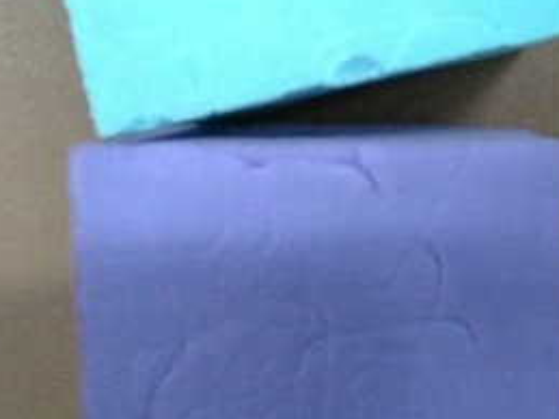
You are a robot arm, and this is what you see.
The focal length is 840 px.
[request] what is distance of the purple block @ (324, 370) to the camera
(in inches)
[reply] 3.9 inches
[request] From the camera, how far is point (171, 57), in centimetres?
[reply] 10.0 centimetres
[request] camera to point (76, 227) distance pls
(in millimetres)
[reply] 103 millimetres
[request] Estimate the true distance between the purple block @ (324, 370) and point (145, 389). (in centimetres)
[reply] 2.2 centimetres
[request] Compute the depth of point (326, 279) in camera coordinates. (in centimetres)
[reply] 9.9 centimetres
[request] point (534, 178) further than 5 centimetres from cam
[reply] Yes
